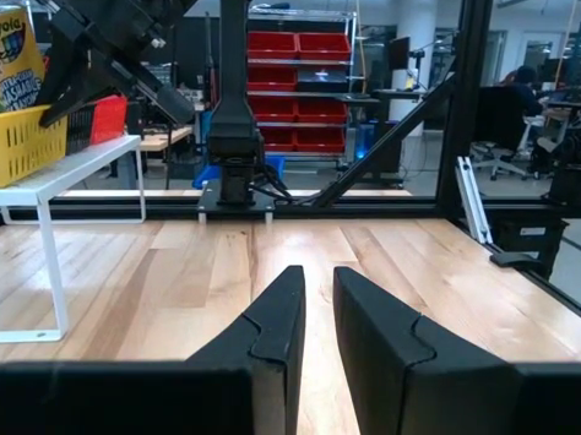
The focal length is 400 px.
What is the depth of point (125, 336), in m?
0.357
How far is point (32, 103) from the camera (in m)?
0.342
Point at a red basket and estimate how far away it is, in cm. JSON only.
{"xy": [322, 47], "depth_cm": 356.7}
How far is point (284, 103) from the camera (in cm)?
365.2
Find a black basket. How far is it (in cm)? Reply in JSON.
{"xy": [82, 124], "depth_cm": 45.4}
